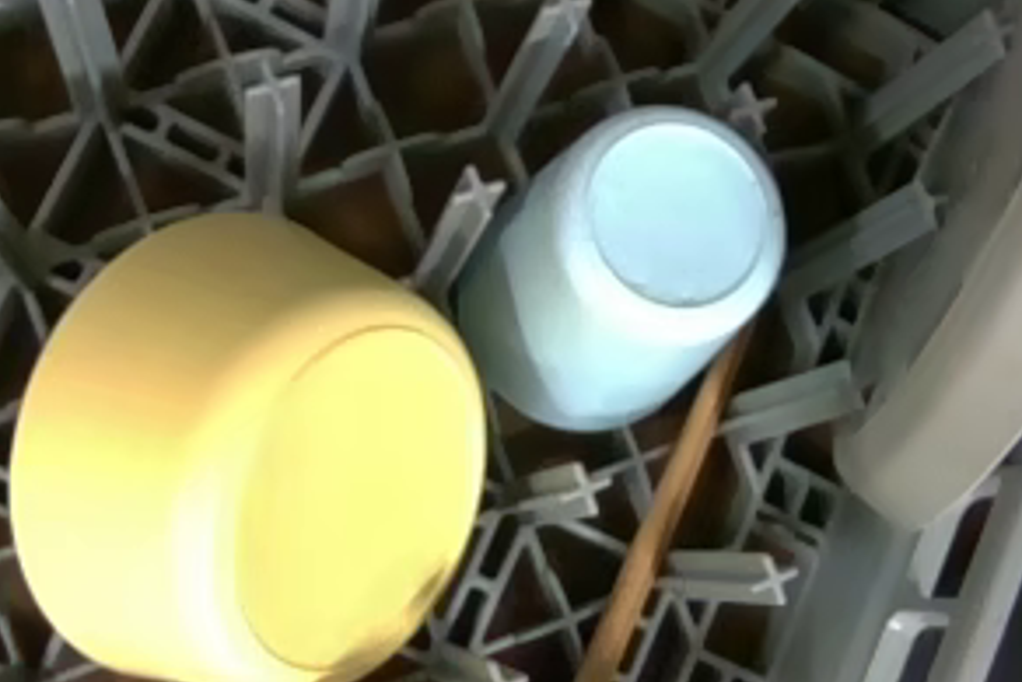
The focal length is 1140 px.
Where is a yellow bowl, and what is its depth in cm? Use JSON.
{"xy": [246, 466], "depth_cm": 22.6}
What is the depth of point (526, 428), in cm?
35.2
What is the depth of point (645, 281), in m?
0.26
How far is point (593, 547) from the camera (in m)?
0.36
